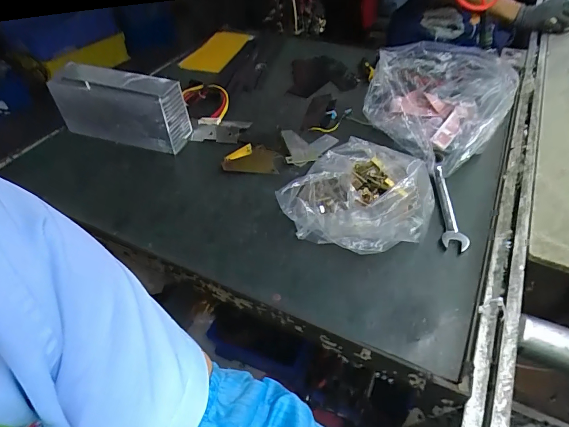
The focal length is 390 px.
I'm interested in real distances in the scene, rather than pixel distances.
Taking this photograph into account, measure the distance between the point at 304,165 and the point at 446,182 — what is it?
221mm

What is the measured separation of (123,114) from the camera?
664 millimetres

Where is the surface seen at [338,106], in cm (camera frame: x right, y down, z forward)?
(11.8, -23.4, 84.2)

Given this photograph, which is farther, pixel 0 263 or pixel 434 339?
pixel 434 339

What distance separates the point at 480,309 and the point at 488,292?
0.106 feet

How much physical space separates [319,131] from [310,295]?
13.39 inches

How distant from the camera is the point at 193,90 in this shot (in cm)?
81.1

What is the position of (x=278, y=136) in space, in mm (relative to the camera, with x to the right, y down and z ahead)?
(-10, -135, 676)

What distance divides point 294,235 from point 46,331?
14.44 inches

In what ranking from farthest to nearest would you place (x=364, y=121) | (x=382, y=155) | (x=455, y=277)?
(x=364, y=121) → (x=382, y=155) → (x=455, y=277)

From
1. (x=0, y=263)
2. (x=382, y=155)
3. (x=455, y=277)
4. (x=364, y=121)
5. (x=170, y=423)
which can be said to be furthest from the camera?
(x=364, y=121)

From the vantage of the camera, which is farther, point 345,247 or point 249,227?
point 249,227

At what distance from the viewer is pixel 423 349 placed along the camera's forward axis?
0.403 m

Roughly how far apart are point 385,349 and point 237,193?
324mm

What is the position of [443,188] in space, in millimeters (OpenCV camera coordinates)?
(237, -37, 574)

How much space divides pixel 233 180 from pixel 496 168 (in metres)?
0.409

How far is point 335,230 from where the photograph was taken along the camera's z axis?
48.0 centimetres

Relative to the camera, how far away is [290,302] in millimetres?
448

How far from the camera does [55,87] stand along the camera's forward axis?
687mm

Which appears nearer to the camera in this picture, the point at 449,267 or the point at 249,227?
the point at 449,267

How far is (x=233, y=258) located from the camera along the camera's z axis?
1.791ft

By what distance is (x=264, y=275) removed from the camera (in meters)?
0.488

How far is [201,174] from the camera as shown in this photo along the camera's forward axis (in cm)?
67.3
